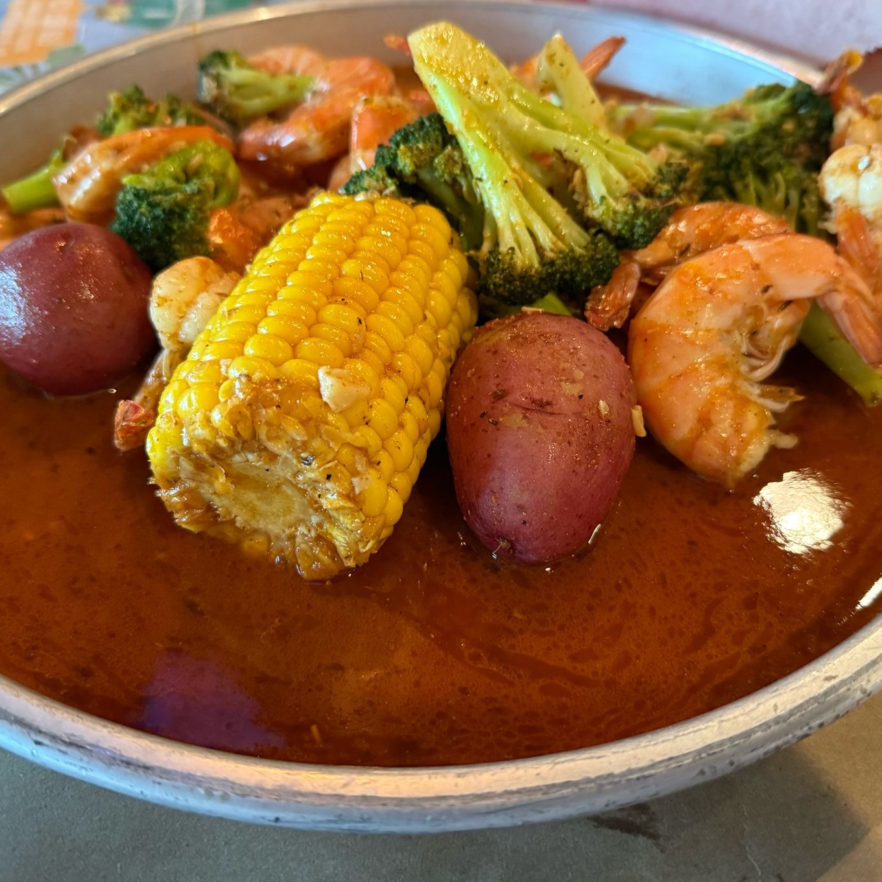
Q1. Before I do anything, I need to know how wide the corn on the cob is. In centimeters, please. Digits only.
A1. 4.9

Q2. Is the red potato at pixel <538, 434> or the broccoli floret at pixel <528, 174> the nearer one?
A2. red potato

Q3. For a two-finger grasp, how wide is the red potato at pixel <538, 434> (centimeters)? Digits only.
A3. 3.8

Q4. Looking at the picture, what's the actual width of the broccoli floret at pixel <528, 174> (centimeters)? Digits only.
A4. 4.9

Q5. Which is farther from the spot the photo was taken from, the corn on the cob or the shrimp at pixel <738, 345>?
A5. shrimp

